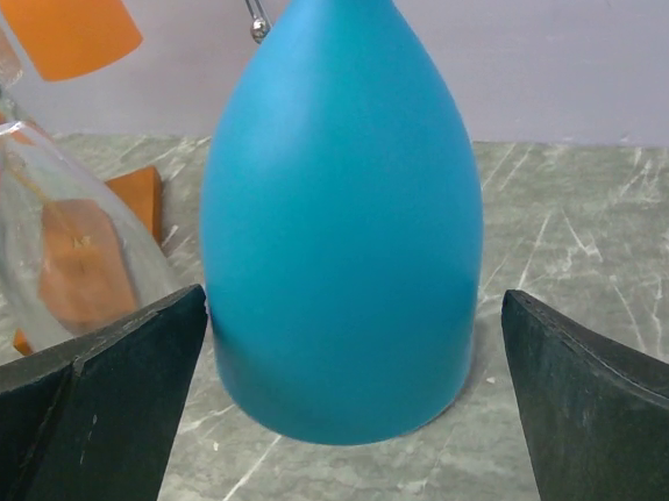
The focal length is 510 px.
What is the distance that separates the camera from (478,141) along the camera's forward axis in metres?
0.517

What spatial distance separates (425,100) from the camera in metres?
0.107

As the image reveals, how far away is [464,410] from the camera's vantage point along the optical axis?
12.77 inches

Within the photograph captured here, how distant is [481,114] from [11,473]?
1.634 ft

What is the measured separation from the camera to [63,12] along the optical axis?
0.365 meters

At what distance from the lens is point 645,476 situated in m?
0.069

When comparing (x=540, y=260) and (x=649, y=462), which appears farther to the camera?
(x=540, y=260)

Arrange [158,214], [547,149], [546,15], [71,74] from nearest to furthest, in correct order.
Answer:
[71,74]
[546,15]
[547,149]
[158,214]

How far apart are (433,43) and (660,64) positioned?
19.8 cm

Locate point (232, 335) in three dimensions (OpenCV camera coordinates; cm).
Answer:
(-2.5, 2.1, 12.7)

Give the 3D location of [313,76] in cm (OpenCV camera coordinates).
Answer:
(-0.4, -3.5, 10.0)

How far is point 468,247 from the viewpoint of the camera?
121 mm

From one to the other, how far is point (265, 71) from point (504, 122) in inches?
17.43

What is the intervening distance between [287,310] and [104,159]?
2.095 ft

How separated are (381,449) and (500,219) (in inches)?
8.76

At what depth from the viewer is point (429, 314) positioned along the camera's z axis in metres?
0.120

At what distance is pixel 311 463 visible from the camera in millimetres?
327

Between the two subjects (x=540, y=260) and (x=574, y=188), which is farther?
(x=574, y=188)

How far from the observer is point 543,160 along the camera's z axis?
47.4 centimetres

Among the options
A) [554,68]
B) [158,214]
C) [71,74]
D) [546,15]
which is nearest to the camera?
[71,74]

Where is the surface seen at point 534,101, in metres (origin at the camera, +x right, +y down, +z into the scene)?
(0.193, -0.144, 0.470)

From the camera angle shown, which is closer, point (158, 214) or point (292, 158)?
point (292, 158)
